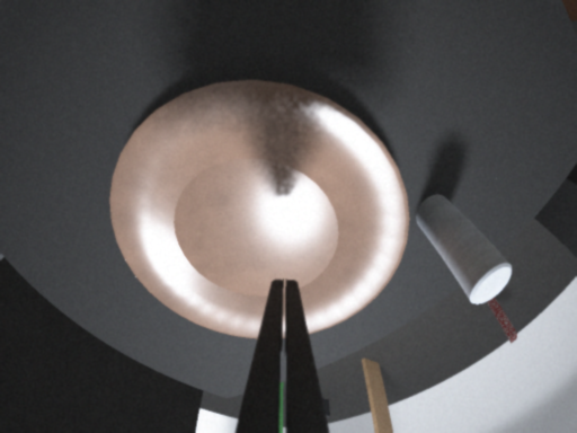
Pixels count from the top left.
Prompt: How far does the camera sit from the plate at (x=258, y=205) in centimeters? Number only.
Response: 14.9

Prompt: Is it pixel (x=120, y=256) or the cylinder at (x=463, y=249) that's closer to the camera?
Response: cylinder at (x=463, y=249)

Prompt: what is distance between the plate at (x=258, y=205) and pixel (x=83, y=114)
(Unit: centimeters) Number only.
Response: 14.4

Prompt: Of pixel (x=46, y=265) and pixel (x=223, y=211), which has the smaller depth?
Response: pixel (x=223, y=211)

